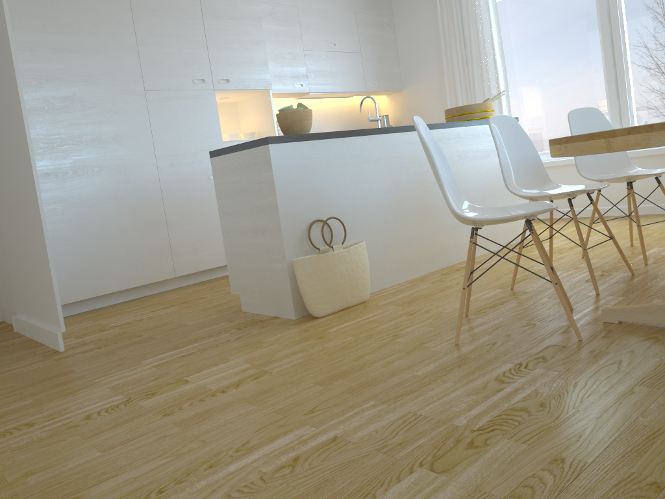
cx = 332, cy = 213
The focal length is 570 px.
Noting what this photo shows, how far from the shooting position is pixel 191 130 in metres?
4.62

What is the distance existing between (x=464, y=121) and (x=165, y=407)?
9.31 feet

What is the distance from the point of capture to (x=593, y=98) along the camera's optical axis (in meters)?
5.13

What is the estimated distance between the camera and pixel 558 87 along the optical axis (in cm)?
535

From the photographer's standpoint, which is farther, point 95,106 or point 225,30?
point 225,30

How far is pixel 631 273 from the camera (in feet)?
9.47

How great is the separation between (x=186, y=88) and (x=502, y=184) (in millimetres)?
2580

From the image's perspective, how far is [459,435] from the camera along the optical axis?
4.89ft

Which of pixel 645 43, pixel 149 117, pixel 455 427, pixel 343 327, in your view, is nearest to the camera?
pixel 455 427

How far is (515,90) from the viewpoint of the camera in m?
5.68

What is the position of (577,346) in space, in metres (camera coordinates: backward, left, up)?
(-2.00, -0.85, -0.46)

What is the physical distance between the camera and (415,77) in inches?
254

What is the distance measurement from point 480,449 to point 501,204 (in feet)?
10.1

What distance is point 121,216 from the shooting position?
422cm

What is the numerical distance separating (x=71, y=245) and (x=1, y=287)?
622 millimetres

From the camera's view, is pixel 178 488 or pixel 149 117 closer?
pixel 178 488

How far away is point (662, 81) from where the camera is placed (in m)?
4.70

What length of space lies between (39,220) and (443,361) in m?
2.20

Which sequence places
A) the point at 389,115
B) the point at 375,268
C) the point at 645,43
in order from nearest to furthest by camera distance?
the point at 375,268 → the point at 645,43 → the point at 389,115

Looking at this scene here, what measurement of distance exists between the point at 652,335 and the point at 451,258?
6.17 ft

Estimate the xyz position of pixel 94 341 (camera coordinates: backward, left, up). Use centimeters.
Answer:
(-314, 130, -70)

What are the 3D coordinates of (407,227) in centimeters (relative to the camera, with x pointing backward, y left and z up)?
(-358, -47, -9)

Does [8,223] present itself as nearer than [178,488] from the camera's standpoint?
No
